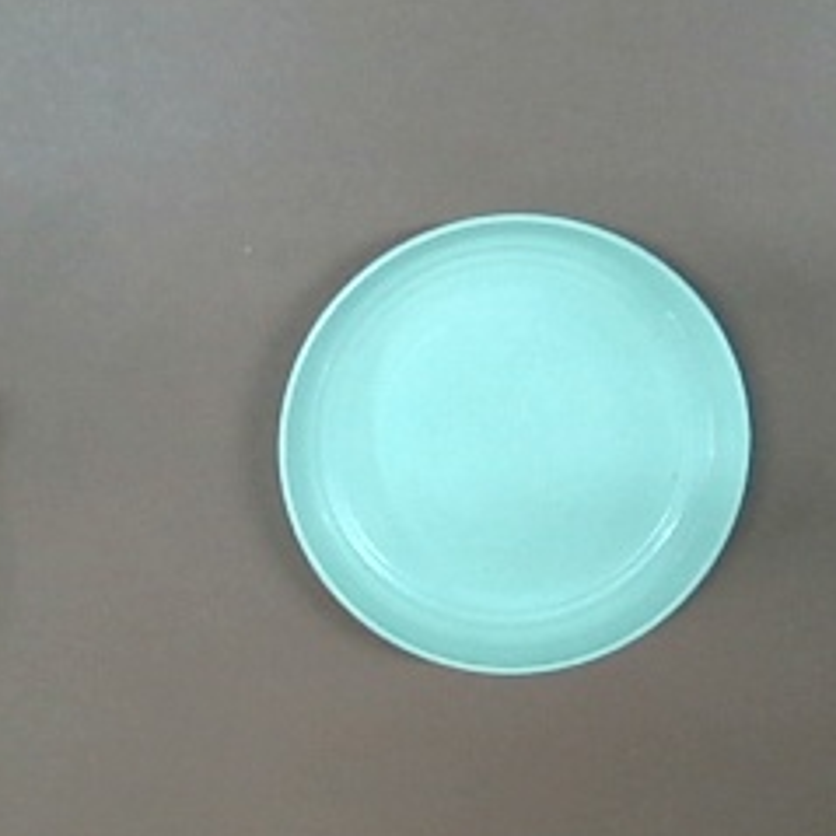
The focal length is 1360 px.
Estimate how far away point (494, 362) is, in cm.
58.7
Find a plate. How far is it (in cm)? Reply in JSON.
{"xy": [515, 421], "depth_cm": 59.3}
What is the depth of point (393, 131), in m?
0.569
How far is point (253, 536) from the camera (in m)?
0.612
